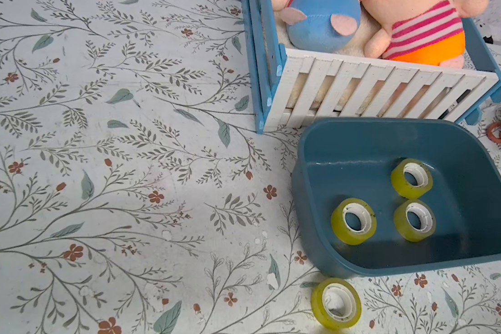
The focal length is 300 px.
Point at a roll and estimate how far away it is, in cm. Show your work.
Position in the image: (354, 207)
Opposite edges: (338, 206), (370, 238)
Span in the image = √((370 − 338)² + (238 − 206)²) = 45 px
Real span ≈ 4.9 cm
Depth = focal length × real span / span in the image = 300 × 4.9 / 45 = 32.7 cm
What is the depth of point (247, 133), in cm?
38.2
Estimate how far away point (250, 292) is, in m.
0.304
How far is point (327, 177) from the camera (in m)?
0.380
